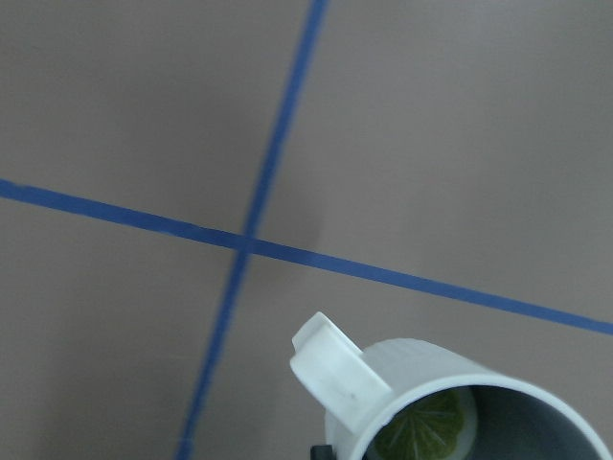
From where the picture was taken, the surface at [33, 329] is about 10.2 inches away.
The scene depth at the surface at [21, 299] is 10.0 inches.
Along the optical axis, the surface at [403, 91] lies beyond the surface at [79, 155] by 1.7 inches.
In this image, the depth of the surface at [127, 138] is roughly 10.1 inches.
Comparing how far the surface at [195, 264] and the surface at [545, 237] are from the camera, the nearer is the surface at [195, 264].
The surface at [79, 155] and the surface at [127, 138] sit about 1.1 inches from each other.
